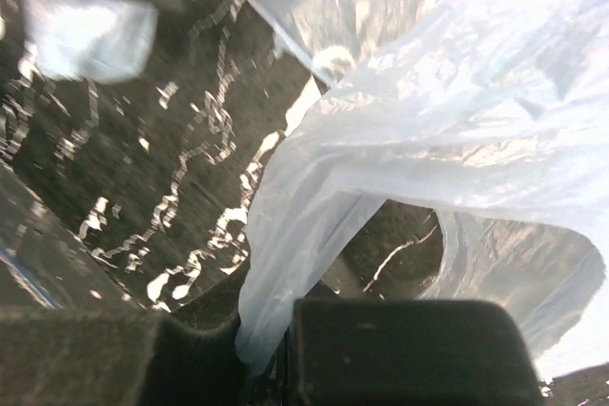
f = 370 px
The distance from the fingertips to the trash bag near <90, 35> is 18.0 cm.
